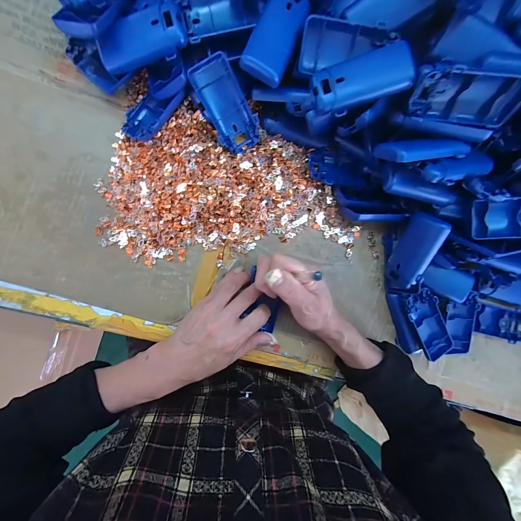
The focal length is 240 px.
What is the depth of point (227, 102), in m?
0.276
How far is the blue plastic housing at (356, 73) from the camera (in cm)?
23.5
